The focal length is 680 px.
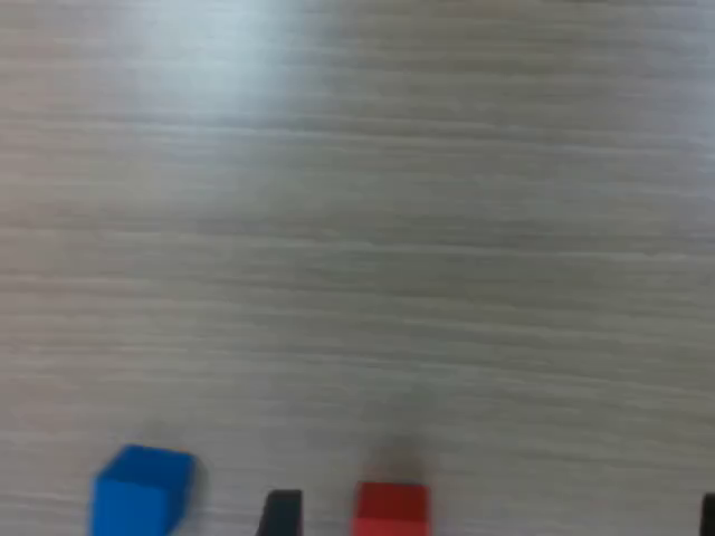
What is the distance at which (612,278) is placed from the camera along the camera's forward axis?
230 millimetres

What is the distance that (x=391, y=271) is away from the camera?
0.773ft

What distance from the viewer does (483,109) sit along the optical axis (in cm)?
22.3

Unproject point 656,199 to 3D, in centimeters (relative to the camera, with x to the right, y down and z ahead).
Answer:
(9.8, -2.3, 22.5)

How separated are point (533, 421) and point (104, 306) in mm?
158

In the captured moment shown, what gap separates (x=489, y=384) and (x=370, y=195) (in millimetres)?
79

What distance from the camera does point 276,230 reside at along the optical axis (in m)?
0.236

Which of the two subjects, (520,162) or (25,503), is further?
(25,503)

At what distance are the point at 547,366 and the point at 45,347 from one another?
0.180 meters

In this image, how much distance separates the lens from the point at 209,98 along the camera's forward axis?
22.9cm

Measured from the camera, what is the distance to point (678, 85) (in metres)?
0.218

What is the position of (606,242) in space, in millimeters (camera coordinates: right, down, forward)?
(83, -9, 228)

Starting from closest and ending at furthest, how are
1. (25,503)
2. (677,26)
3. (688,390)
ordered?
1. (677,26)
2. (688,390)
3. (25,503)

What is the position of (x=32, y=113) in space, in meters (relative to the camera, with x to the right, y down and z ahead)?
(-0.110, -0.053, 0.234)

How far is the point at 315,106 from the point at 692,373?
156 millimetres

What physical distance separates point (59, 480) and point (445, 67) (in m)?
0.205

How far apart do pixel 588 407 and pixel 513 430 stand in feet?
0.088

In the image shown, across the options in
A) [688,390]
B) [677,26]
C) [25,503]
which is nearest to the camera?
[677,26]

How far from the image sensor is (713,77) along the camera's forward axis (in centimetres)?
21.6

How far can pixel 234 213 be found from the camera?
0.236 metres

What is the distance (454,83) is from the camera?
222mm

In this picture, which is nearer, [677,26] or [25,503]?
[677,26]

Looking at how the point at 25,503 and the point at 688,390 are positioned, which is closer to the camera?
the point at 688,390
